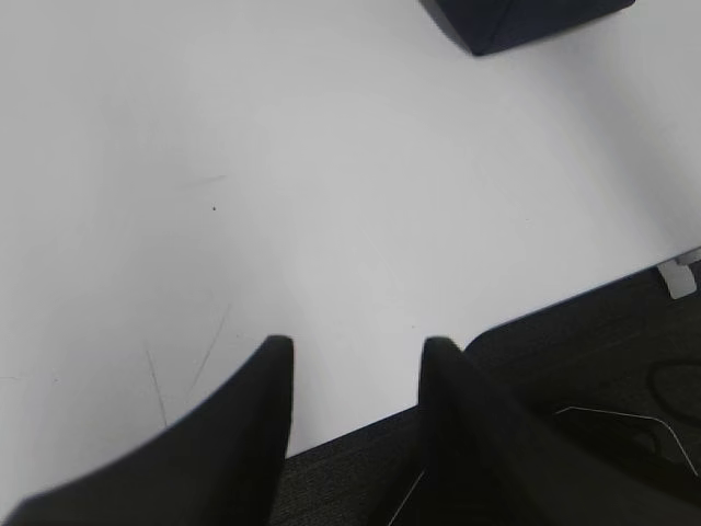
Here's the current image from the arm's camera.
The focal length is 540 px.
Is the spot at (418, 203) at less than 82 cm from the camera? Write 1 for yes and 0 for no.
1
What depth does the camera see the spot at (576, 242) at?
34.8 cm
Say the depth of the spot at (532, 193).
36.0 cm
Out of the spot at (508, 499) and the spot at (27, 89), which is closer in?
the spot at (508, 499)
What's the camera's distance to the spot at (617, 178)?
36.2 cm
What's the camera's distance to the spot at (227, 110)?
38.9 cm
